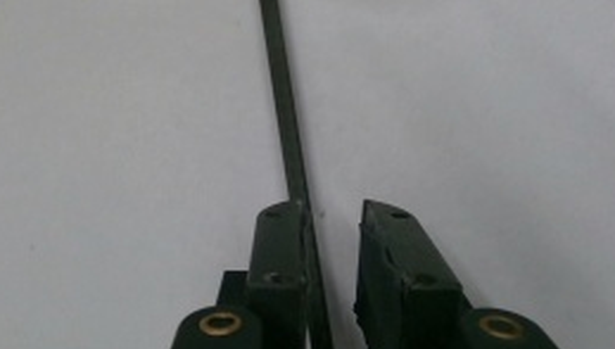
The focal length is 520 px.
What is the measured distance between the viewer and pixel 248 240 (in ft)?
0.425

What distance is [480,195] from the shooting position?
0.429 ft

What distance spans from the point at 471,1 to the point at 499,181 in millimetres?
59

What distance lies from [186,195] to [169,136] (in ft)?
0.064

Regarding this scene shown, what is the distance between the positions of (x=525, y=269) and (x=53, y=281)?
0.383ft

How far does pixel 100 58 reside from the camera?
15.8cm

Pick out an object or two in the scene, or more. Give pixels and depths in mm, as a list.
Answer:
- chopstick [281,72]: 150 mm

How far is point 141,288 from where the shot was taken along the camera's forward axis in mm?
126

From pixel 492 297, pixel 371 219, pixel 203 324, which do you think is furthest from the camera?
pixel 492 297

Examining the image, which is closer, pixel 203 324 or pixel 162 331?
pixel 203 324

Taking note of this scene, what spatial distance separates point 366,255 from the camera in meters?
0.092

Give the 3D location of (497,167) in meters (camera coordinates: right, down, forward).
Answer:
(0.048, -0.002, 0.134)

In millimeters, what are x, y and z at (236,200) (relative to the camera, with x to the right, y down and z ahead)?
(-19, 7, 135)

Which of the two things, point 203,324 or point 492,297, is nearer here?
point 203,324

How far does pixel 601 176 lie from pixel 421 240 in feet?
0.234

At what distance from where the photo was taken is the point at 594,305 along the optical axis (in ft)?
0.385

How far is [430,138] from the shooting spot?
0.455 feet

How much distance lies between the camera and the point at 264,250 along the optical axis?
8.3cm
